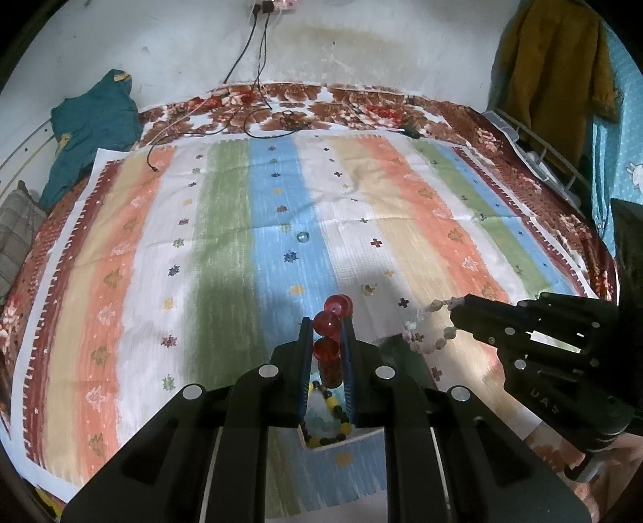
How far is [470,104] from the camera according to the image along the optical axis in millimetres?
952

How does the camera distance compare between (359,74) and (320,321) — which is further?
(359,74)

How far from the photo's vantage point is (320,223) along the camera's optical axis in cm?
42.5

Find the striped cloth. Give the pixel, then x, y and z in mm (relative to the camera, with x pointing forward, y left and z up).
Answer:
[225,258], at (359, 154, 11)

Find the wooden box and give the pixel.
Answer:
(342, 445)

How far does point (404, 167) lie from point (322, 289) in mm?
443

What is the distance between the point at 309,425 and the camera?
9.05 inches

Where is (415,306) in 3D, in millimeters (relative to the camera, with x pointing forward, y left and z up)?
(342, -132, -61)

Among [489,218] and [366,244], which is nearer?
[366,244]

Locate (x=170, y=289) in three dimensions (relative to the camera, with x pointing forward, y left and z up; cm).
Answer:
(31.0, 22.9, -3.5)

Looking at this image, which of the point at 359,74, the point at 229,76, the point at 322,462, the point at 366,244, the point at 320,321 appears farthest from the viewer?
the point at 359,74

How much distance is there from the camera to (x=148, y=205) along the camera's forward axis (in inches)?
16.23

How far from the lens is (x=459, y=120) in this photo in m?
0.87

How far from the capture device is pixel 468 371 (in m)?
0.28

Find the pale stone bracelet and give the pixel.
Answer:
[426,330]

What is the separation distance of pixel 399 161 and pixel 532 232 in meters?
0.45

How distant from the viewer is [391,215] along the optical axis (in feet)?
1.52

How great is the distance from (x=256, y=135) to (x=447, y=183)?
557 mm

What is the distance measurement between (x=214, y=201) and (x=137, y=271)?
7.92 inches

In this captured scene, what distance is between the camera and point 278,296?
0.33 m
